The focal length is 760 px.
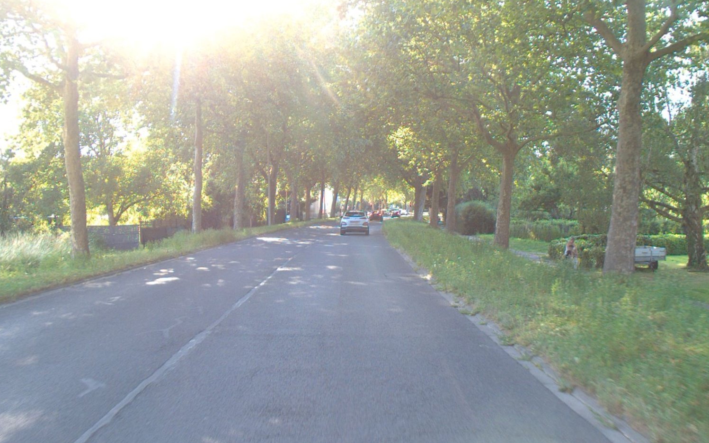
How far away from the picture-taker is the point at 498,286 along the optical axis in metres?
14.2

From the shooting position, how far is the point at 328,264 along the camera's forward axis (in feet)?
73.9

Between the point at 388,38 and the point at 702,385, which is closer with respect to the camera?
the point at 702,385

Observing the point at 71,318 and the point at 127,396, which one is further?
the point at 71,318

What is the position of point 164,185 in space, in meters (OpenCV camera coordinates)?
(-12.93, -2.37, 52.10)

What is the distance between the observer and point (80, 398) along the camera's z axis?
636 cm

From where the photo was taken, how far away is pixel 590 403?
20.4 ft

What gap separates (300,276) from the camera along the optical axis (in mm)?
18295

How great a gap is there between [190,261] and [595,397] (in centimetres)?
1825

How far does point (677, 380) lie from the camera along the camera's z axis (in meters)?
6.10

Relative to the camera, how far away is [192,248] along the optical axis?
93.8 ft

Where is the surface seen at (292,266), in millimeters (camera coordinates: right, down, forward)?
(-1750, 1202, 21632)

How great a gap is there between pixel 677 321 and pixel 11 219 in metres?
49.6

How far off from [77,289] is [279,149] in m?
53.3

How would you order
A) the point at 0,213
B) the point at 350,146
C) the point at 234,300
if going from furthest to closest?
the point at 350,146 > the point at 0,213 > the point at 234,300

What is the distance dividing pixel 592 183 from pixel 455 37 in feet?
59.3

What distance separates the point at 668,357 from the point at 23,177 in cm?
5050

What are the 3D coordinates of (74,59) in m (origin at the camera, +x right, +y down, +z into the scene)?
(-8.05, -4.44, 21.92)

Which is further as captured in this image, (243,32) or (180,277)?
(243,32)

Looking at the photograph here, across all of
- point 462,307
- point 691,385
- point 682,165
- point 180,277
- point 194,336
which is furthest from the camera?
point 682,165

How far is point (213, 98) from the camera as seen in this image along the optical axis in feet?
106

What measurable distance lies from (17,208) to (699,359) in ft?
166

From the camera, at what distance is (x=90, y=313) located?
1160 cm
